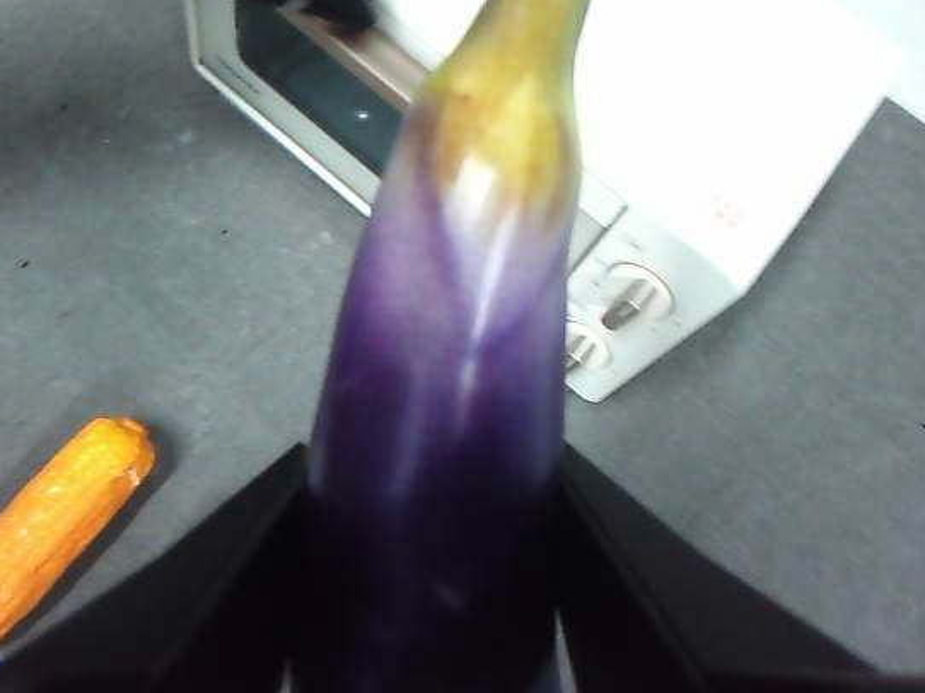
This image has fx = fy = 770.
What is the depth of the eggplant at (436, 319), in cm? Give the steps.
Actual span ~ 2.6 cm
Edges: (340, 313), (563, 327)
Apparent span = sqrt((563 - 340)**2 + (327 - 313)**2) = 223 px
Depth = focal length * actual span / apparent span = 770 * 2.6 / 223 = 9.0 cm
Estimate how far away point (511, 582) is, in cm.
8.6
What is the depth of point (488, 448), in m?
0.084
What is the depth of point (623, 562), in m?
0.082
